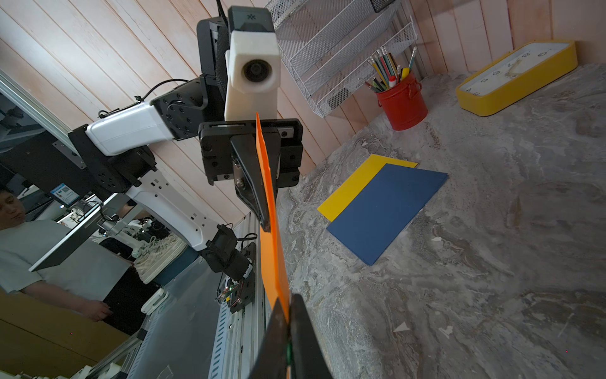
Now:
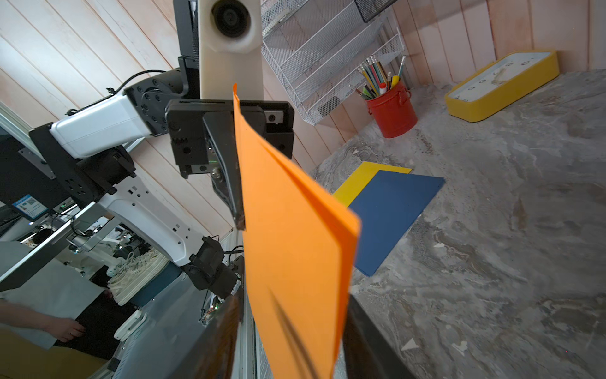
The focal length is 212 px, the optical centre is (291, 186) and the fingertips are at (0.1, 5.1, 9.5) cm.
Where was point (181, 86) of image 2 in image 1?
[201, 99]
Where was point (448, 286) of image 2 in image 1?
[441, 277]
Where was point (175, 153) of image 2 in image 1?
[205, 166]
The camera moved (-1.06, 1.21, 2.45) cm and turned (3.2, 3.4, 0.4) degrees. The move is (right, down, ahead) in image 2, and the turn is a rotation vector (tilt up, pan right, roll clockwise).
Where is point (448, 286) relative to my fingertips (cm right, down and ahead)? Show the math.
In image 1: (441, 277)
Lens distortion: small
Without the rotation = (441, 277) rotated by (-3.2, -3.4, -0.4) degrees = (427, 286)
Shift in x = 427 - 448 = -21 px
Pixels from centre = 427 - 291 = 136 px
Depth = (focal length · move right - pixels from centre · move ahead) / shift = (212 · (-1.06) - 136 · 2.45) / (-21) = (-224.72 - 333.2) / (-21) = -557.92 / (-21) = 26.6 cm
Right of the camera ≈ 19.9 cm
Down from the camera ≈ 11.8 cm
From the fingertips = (right, down, depth) - fingertips = (19.9, 11.8, 26.6) - (0.1, 5.1, 9.5) = (19.8, 6.7, 17.1) cm
Would closing now pinch that exact spot? no
